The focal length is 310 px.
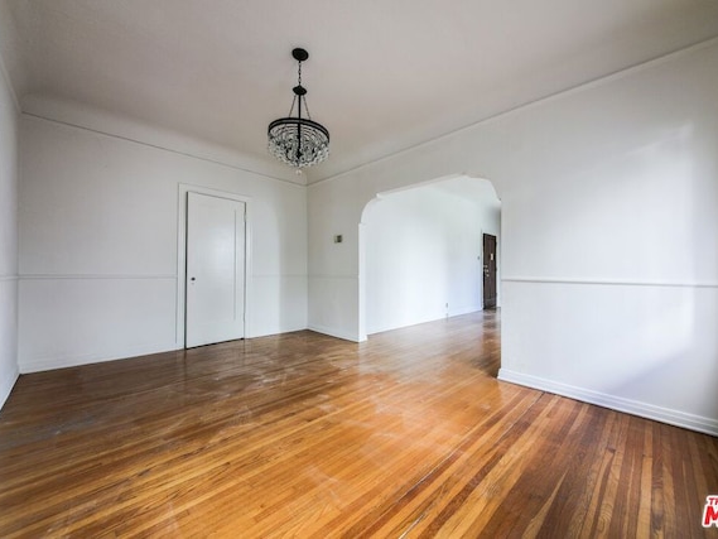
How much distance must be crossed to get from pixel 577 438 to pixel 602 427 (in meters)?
0.31

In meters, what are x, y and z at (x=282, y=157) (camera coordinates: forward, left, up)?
(2.81, 0.70, 1.02)

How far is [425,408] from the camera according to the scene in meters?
2.42

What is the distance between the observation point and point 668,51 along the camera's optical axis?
7.22 feet

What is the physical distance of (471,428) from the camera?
212 centimetres

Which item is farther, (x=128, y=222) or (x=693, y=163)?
(x=128, y=222)

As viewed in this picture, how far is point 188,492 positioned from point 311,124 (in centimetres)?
261

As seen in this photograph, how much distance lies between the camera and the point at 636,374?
2325 millimetres

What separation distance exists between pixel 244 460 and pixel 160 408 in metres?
1.10

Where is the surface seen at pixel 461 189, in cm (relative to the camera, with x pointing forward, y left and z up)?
(646, -214, 167)

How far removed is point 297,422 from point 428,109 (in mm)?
3218

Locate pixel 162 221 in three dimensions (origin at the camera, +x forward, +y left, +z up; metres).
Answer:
(4.03, 2.56, 0.62)

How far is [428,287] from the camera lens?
637 centimetres

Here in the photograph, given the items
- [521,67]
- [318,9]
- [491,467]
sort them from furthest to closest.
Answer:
[521,67], [318,9], [491,467]

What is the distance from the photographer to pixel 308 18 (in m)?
2.13

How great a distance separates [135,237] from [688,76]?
5.41 metres

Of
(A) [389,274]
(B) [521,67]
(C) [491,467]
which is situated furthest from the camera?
(A) [389,274]

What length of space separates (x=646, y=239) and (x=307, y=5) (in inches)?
115

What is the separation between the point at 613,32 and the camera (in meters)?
2.19

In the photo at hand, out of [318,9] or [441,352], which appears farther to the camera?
[441,352]

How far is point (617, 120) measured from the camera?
7.93ft

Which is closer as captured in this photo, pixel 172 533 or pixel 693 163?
pixel 172 533

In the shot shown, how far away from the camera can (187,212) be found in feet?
13.8
